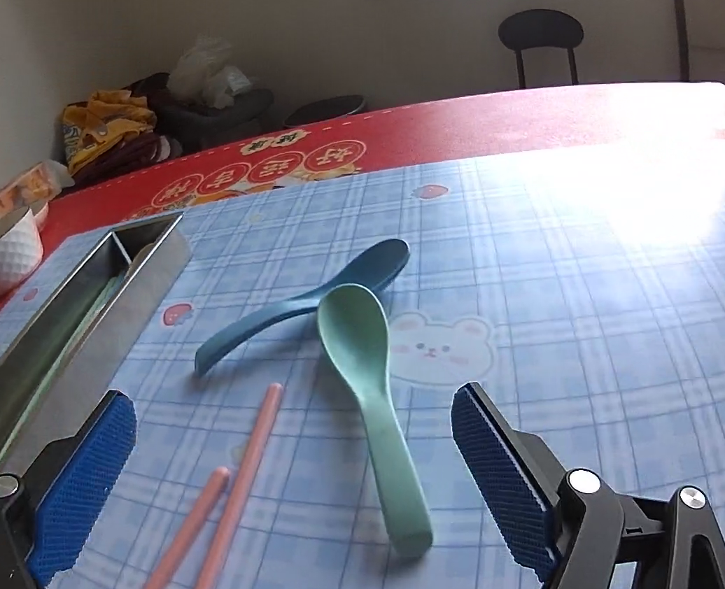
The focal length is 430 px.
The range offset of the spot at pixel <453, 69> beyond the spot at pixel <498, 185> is 31 inches.
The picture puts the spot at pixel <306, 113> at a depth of 45 inches.
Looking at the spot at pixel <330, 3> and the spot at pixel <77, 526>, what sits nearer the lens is the spot at pixel <77, 526>.
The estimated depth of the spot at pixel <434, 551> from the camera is 6 inches.
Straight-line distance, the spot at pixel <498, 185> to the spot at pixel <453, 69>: 38 inches.
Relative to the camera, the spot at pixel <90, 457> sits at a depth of 3 inches.
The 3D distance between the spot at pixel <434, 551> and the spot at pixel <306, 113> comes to 46 inches.
